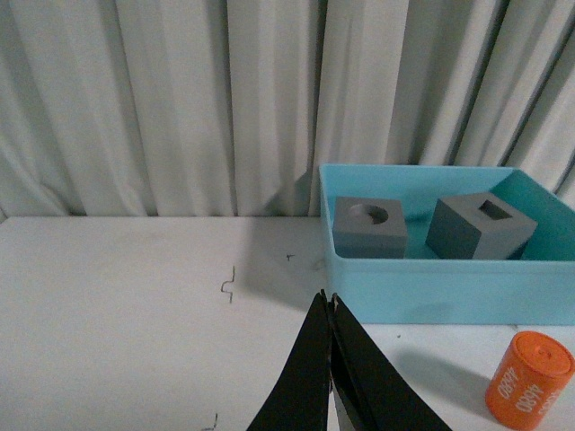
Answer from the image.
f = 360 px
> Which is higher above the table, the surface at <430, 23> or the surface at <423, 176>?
surface at <430, 23>
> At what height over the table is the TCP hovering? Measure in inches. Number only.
10.3
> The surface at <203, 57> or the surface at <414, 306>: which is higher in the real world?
surface at <203, 57>
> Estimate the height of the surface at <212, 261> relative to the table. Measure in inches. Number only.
0.0
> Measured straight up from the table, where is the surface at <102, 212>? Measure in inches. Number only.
0.6
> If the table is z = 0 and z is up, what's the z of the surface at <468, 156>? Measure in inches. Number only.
4.6
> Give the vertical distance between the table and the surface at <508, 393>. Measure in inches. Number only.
1.8
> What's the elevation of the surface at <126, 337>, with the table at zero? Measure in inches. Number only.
0.0
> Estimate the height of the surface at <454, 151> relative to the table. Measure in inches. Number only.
4.7
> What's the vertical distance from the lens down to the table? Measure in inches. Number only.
13.2
